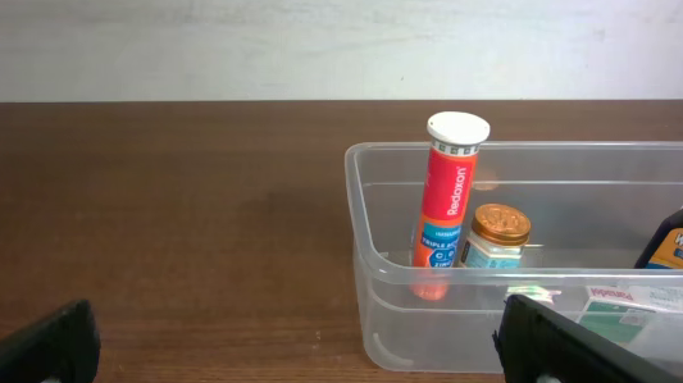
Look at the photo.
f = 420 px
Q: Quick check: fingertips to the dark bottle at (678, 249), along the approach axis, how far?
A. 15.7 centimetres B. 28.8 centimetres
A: A.
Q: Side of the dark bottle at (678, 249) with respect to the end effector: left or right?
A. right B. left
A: A.
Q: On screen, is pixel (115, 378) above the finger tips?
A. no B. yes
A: A.
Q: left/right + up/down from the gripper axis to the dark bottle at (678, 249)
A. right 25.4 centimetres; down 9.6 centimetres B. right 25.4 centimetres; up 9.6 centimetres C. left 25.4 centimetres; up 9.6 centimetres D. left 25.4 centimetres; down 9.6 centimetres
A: A.
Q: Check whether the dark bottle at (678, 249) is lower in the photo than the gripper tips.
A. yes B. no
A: B.
